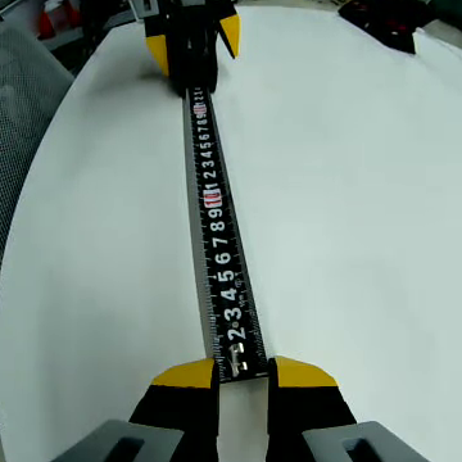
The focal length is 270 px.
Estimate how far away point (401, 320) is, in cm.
13.3
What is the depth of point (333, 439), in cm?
4.9
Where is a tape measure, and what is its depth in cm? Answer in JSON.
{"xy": [225, 293], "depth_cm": 13.3}
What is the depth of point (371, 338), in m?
0.129
